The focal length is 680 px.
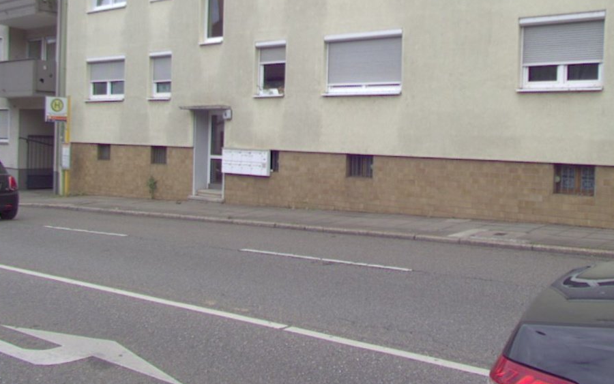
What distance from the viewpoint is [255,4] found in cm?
1749

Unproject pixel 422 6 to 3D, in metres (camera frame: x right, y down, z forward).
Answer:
(2.47, -3.84, 14.19)

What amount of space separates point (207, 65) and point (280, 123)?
126 inches

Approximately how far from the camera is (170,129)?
1991cm

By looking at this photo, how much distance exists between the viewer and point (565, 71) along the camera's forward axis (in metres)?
12.5

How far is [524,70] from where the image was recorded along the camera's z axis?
13.0 metres

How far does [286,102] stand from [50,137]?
13986 millimetres

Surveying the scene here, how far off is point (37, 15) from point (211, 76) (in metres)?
8.60

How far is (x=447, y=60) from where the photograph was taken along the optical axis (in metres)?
13.8

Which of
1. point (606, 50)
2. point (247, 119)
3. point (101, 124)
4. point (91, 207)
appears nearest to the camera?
point (606, 50)

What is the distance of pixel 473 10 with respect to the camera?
529 inches

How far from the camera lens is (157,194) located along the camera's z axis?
20.4m

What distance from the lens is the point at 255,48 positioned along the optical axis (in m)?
17.6

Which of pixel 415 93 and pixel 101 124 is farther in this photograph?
pixel 101 124

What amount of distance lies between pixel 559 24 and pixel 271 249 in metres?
6.85

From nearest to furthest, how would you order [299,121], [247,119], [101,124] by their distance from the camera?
[299,121]
[247,119]
[101,124]

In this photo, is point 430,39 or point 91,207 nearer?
point 430,39

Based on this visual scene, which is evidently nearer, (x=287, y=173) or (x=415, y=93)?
(x=415, y=93)

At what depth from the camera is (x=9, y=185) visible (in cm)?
1440

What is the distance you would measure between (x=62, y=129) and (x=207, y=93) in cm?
750

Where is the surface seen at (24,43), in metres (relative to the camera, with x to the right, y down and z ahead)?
(-11.11, -5.72, 26.88)

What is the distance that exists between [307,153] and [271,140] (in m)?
1.23

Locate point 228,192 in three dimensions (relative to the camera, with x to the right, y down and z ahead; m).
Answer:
(-2.11, -0.01, 18.45)
